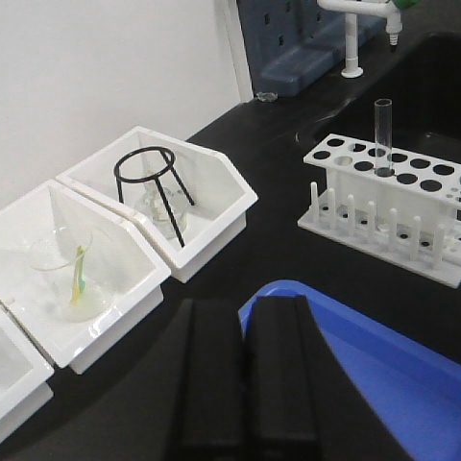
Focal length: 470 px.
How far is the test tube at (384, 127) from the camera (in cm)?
56.8
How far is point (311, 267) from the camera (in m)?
0.603
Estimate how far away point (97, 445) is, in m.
0.066
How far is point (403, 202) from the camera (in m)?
0.558
